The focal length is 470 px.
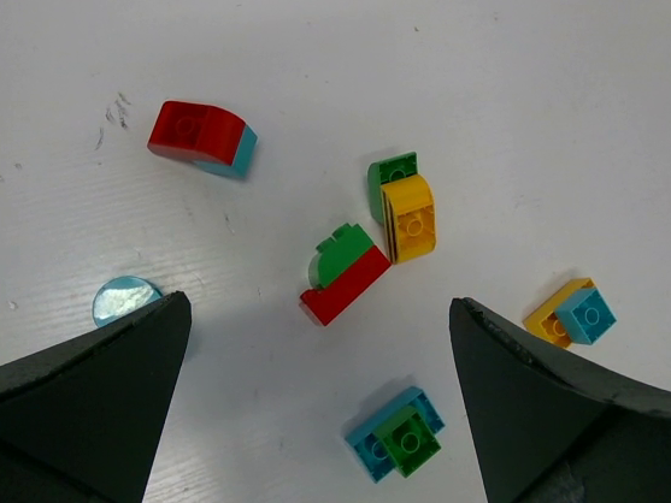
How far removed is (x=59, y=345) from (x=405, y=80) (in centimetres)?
34.4

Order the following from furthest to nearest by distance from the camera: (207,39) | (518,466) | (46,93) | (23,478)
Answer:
(207,39), (46,93), (518,466), (23,478)

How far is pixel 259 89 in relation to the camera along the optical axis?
13.74 inches

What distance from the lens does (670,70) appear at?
462 mm

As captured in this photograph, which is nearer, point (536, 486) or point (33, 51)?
point (536, 486)

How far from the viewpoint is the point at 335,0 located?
1.228 ft

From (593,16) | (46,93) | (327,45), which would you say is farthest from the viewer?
(593,16)

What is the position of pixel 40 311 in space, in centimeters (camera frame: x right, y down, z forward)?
(-18.6, 3.8, 29.5)

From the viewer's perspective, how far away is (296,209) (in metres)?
0.346

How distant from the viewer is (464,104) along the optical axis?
39.4 centimetres

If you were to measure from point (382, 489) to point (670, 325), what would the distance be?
0.994 feet

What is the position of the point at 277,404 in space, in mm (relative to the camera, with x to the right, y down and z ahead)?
(-40, 106, 326)

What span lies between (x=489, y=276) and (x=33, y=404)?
35.2 cm

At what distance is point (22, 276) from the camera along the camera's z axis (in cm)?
29.4

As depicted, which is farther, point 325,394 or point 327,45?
point 327,45

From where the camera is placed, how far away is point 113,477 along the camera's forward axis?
0.102m

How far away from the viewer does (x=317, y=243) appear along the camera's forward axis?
347 mm

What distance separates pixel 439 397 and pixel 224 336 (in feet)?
0.546

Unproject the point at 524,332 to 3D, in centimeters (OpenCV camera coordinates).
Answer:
(4.5, 1.9, 11.2)

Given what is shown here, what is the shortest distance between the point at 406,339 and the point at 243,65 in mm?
238

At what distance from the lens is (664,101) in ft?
1.494

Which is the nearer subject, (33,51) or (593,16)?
(33,51)

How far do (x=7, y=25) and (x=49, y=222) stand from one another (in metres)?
0.135
